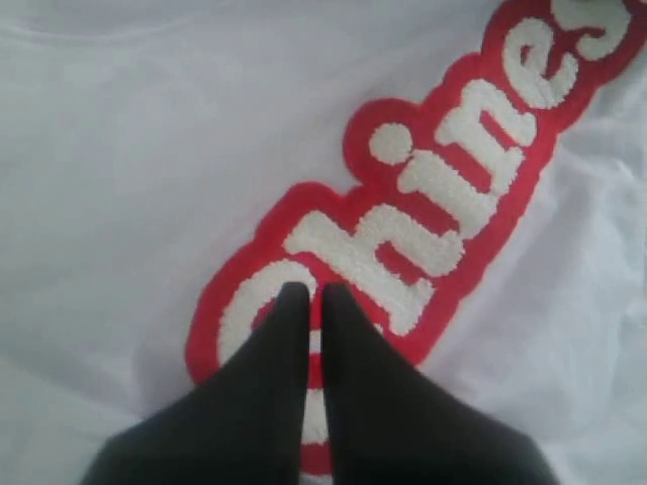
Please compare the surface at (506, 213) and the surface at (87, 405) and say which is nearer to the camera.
That's the surface at (87, 405).
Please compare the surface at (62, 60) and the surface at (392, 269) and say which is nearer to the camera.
That's the surface at (62, 60).
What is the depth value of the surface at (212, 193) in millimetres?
The depth is 195 millimetres.
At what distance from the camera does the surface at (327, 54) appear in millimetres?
Somewhere near 205 millimetres.
